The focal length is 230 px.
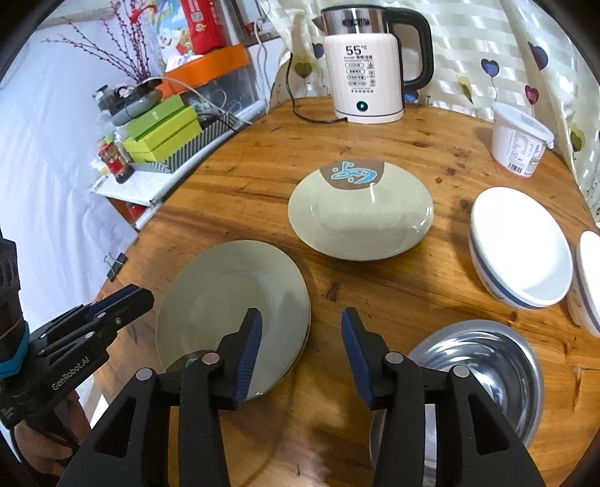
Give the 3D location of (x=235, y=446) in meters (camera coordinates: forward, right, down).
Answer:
(0.130, -0.051, 0.152)

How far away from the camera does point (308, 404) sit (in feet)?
0.473

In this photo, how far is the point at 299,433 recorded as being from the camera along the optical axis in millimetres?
132

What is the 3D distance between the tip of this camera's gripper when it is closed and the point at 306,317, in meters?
0.032

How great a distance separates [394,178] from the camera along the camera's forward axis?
9.34 inches

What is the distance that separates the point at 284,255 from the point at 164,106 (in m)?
0.495

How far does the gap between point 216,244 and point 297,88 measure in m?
0.540

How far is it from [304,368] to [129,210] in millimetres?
1060

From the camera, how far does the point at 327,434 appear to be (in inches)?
5.01

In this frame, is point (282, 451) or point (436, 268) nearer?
point (282, 451)

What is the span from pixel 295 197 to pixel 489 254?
0.196m

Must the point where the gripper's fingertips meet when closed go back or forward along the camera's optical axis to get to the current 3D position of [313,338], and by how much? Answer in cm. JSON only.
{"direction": "forward", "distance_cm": 4.5}

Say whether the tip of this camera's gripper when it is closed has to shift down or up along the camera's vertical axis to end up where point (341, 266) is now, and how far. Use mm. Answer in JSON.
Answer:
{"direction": "up", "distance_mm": 26}

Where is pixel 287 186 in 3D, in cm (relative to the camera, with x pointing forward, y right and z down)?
(29.3, -1.6, -8.9)

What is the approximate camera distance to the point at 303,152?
337mm

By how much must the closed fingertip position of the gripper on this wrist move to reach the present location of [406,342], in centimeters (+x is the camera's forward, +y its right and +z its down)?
(2.5, 8.1, 3.1)

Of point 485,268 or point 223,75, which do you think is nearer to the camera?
point 485,268

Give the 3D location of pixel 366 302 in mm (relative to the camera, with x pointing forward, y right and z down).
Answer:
(182, 55, 40)

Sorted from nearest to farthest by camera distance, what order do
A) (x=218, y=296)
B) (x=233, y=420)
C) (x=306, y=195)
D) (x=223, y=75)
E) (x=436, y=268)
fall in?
(x=233, y=420) → (x=436, y=268) → (x=218, y=296) → (x=306, y=195) → (x=223, y=75)

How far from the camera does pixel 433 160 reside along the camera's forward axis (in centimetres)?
26.8

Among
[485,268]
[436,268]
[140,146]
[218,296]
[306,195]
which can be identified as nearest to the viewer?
[485,268]

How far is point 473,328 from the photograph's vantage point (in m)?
0.110

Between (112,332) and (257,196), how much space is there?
234 millimetres

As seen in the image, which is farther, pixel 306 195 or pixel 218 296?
pixel 306 195

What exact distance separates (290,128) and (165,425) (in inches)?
18.50

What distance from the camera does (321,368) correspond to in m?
0.159

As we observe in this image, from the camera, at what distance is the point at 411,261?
192 millimetres
